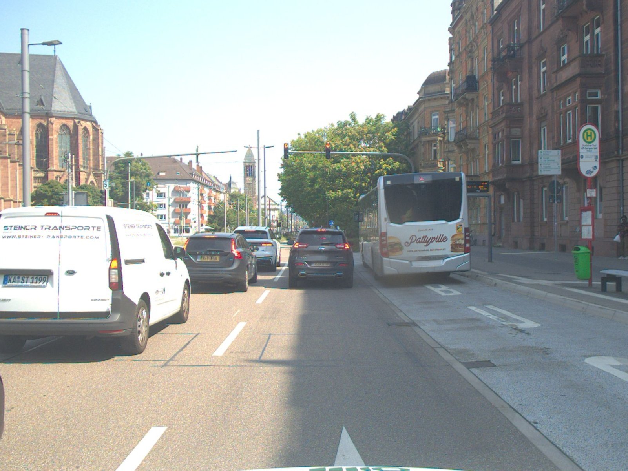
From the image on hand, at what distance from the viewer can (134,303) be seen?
757 centimetres

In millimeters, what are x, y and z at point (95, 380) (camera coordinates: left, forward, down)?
(2371, 6955, 1499)

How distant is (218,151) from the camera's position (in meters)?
34.2

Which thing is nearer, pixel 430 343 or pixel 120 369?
pixel 120 369

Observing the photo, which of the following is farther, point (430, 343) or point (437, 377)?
point (430, 343)

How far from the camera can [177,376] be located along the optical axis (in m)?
6.85

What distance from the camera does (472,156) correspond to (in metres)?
51.8

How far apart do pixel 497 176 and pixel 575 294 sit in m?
29.8

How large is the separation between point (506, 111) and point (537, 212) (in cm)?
640

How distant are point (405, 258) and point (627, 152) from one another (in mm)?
14670

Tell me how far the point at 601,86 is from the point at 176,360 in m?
26.2

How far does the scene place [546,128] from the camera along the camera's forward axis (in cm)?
3645

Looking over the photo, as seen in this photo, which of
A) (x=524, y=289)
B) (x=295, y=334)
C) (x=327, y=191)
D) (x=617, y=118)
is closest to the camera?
(x=295, y=334)

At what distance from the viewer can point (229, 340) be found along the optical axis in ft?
30.1

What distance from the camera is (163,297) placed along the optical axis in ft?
30.0

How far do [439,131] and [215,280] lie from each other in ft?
197

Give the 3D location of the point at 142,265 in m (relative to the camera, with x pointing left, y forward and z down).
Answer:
(2.20, 8.18, 0.37)

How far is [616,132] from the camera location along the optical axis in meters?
27.1

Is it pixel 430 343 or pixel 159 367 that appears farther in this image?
pixel 430 343

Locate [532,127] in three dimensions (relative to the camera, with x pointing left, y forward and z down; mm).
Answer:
(-13221, 38105, -6243)

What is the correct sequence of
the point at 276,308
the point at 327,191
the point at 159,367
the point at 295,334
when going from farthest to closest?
the point at 327,191, the point at 276,308, the point at 295,334, the point at 159,367

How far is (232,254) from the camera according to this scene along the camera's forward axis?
16.0 m

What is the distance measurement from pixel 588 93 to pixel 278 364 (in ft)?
83.9
